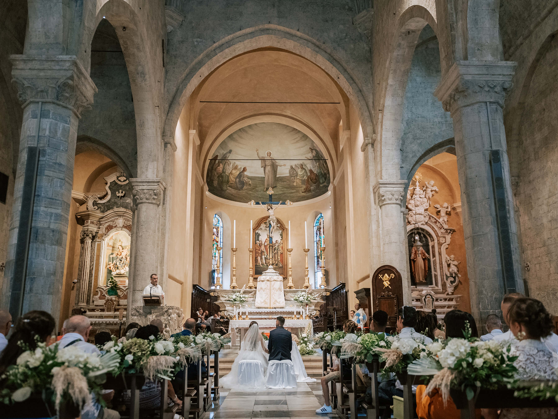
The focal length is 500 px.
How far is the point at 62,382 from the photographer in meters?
2.59

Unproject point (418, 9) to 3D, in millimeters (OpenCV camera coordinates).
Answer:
(2661, -3821, 9607)

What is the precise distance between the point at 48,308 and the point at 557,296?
419 inches

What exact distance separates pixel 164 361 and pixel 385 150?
9686 mm

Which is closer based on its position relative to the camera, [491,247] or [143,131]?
[491,247]

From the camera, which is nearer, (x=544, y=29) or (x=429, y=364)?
(x=429, y=364)

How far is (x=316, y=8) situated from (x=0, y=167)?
9.46 m

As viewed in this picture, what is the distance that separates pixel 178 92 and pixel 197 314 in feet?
22.3

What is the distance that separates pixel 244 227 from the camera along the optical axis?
26.1 meters

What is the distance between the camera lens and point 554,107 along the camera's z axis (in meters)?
11.8

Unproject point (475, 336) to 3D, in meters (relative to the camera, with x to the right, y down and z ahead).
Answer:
(1.44, 0.93, 3.69)

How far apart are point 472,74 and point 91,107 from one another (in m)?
5.65

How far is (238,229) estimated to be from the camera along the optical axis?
2605cm

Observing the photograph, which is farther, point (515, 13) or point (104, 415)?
point (515, 13)

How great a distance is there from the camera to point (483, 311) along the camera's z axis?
6.58 metres

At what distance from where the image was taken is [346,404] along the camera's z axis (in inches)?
249

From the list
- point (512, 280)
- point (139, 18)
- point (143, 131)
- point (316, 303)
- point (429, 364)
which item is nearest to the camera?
point (429, 364)

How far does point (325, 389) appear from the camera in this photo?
22.2 feet

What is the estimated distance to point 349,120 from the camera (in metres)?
17.2

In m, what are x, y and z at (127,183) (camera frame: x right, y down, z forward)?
(-5.49, -0.95, 17.93)

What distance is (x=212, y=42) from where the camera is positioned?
13955 mm

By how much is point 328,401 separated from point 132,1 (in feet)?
27.1

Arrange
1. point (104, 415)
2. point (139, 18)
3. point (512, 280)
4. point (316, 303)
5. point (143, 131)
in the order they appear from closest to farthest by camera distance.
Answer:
point (104, 415) < point (512, 280) < point (139, 18) < point (143, 131) < point (316, 303)
